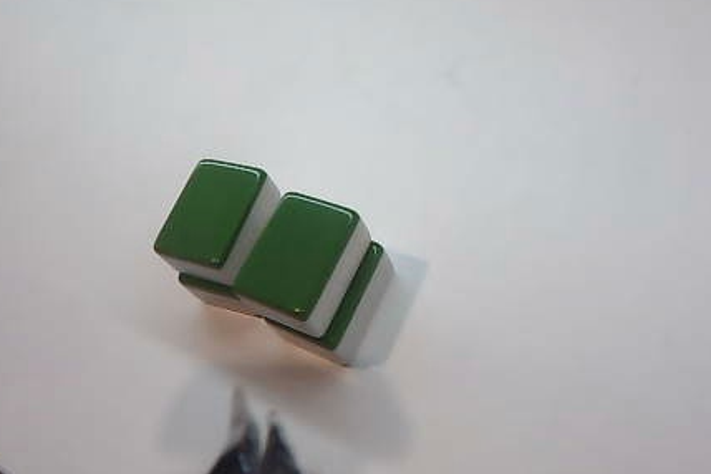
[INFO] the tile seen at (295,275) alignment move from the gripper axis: left by 0.005 metres, then down by 0.096 metres
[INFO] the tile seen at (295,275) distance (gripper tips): 0.164 metres
